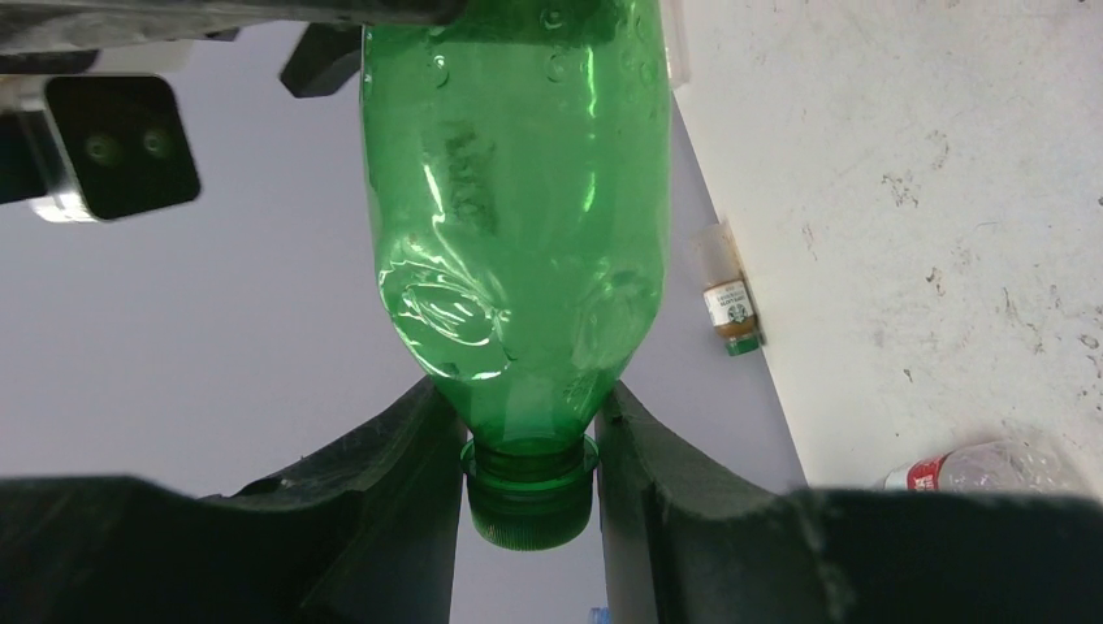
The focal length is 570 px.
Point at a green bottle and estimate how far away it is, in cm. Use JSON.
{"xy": [515, 98], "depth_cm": 8.8}
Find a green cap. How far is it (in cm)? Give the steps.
Pixel: (530, 514)
Edges: (468, 497), (591, 492)
Size in the image = sqrt((591 - 468)**2 + (497 - 492)**2) = 123 px
True size ~ 2.5 cm
Distance from the camera = focal length * true size / size in the image = 570 * 2.5 / 123 = 11.6 cm
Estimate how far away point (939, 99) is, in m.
0.344
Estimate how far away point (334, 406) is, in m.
0.678
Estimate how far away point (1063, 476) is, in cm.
33.5
